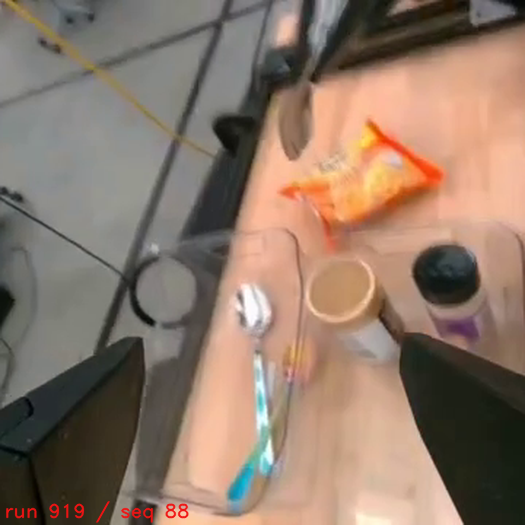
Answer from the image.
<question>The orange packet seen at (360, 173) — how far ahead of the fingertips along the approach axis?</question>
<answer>about 0.415 metres</answer>
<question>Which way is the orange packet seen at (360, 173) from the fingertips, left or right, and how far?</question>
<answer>right: 0.134 metres</answer>
